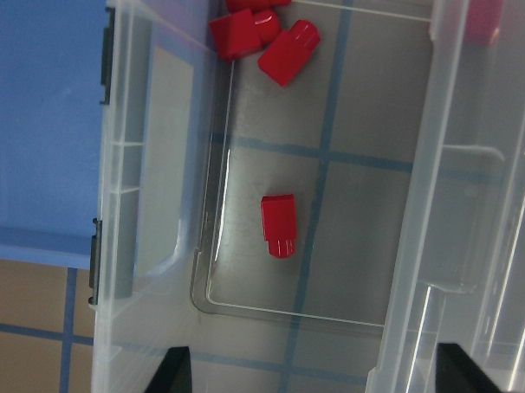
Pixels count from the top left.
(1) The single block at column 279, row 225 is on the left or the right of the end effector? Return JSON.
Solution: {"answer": "left"}
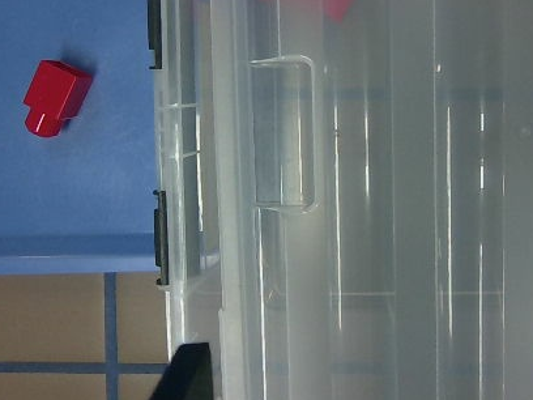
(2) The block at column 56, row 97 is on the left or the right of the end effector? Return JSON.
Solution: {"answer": "left"}
